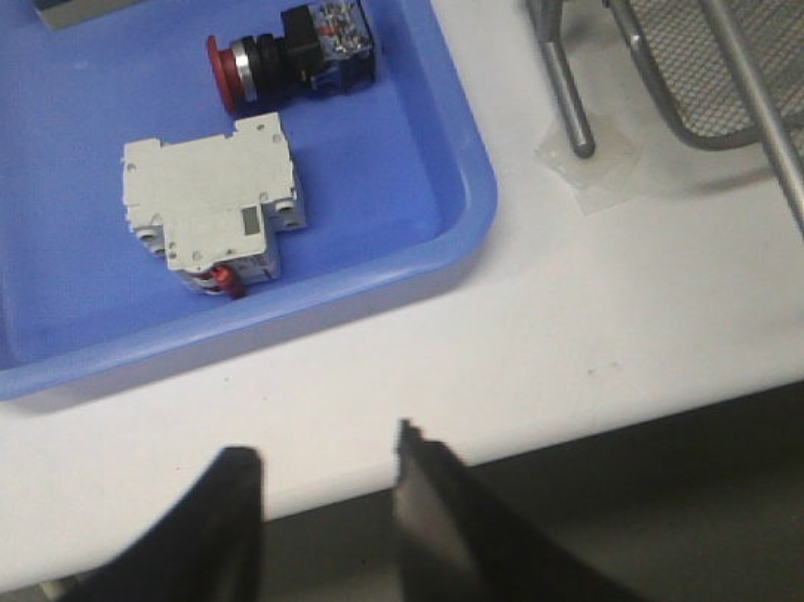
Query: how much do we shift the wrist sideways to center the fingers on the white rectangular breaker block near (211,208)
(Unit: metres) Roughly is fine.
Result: left: 0.05
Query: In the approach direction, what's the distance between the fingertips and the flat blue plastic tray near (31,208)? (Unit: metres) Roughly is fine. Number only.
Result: 0.27
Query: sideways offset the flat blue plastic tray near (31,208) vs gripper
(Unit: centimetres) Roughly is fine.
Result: left: 14
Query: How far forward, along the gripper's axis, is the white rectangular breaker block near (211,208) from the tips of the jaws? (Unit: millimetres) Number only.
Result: 214
